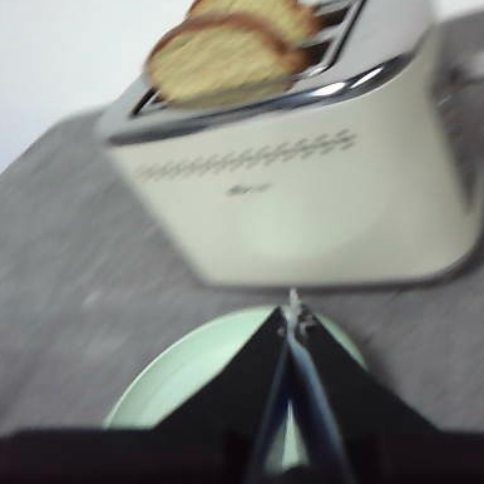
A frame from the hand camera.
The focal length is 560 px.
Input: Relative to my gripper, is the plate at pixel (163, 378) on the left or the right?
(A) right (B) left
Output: (B) left
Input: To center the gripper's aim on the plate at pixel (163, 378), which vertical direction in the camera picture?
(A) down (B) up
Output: (A) down
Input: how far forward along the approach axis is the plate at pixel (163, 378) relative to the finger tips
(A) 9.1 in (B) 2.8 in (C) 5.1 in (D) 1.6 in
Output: (A) 9.1 in
